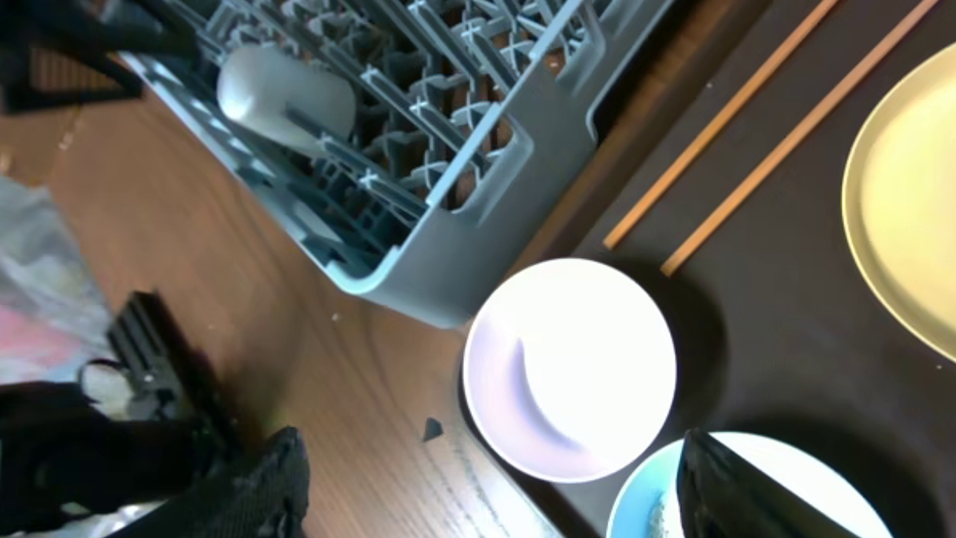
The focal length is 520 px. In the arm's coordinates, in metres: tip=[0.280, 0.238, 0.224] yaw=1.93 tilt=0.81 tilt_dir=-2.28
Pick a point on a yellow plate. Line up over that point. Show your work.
Yellow plate: at (924, 175)
Going straight down, the gripper lands at: (655, 444)
Gap right in the picture ≈ 0.134 m
Gap up in the picture ≈ 0.131 m
Picture right, in the arm's axes = (cos(yaw), sin(yaw)) = (cos(1.93), sin(1.93)) = (-0.352, 0.936)
Picture up, in the arm's axes = (-sin(yaw), cos(yaw)) = (-0.936, -0.352)
Move = gap right · picture right + gap up · picture up = 0.134 · (-0.352, 0.936) + 0.131 · (-0.936, -0.352) = (-0.170, 0.079) m
Target = tip + move = (0.280, 0.238) + (-0.170, 0.079) = (0.110, 0.317) m
Length of the move = √((-0.170)² + 0.079²) = 0.187 m
Lined up already (within 0.02 m)? 0.187 ≥ 0.02, so no
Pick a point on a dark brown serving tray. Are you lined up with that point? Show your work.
Dark brown serving tray: at (806, 371)
Going straight down, the gripper lands at: (655, 444)
Gap right in the picture ≈ 0.069 m
Gap up in the picture ≈ 0.036 m
Picture right, in the arm's axes = (cos(yaw), sin(yaw)) = (cos(1.93), sin(1.93)) = (-0.352, 0.936)
Picture up, in the arm's axes = (-sin(yaw), cos(yaw)) = (-0.936, -0.352)
Move = gap right · picture right + gap up · picture up = 0.069 · (-0.352, 0.936) + 0.036 · (-0.936, -0.352) = (-0.058, 0.052) m
Target = tip + move = (0.280, 0.238) + (-0.058, 0.052) = (0.222, 0.290) m
Length of the move = √((-0.058)² + 0.052²) = 0.078 m
Lined up (within 0.02 m)? 0.078 ≥ 0.02, so no
